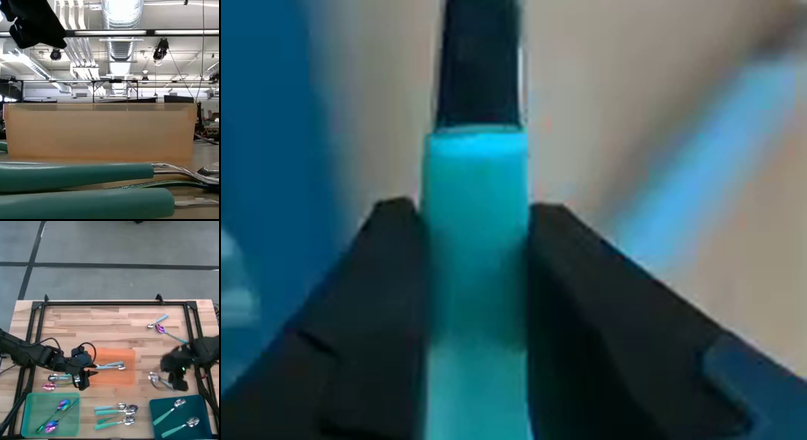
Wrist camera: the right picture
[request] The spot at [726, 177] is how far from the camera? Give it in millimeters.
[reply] 219mm
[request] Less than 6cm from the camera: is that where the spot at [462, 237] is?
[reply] nope
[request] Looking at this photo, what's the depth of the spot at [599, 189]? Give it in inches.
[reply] 9.0in
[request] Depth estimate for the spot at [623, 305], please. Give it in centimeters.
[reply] 8.4cm
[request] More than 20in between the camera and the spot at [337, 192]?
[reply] nope
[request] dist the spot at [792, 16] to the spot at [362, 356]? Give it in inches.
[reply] 6.3in
